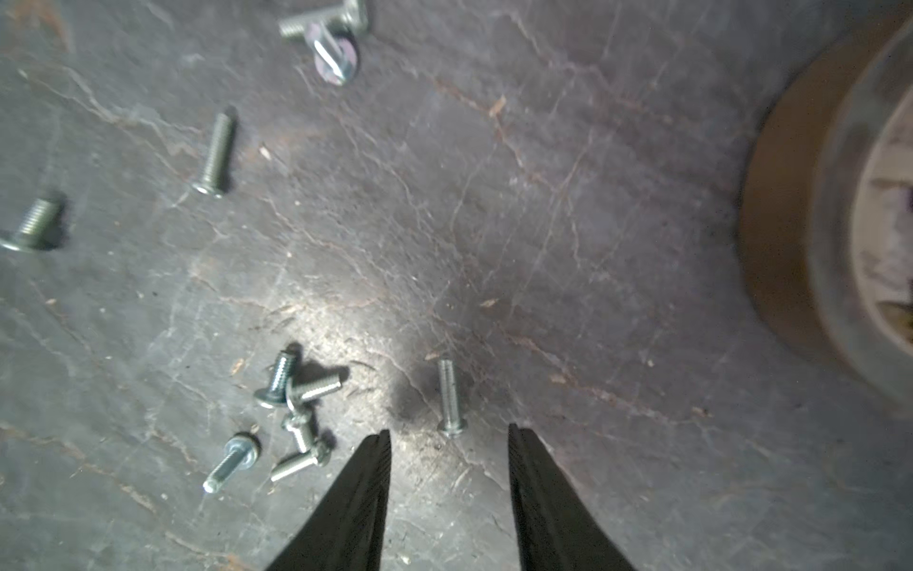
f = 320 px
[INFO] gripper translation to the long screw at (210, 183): left 7 centimeters, up 7 centimeters, forward 3 centimeters
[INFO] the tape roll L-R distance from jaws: right 9 centimeters
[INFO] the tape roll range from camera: 8 centimeters
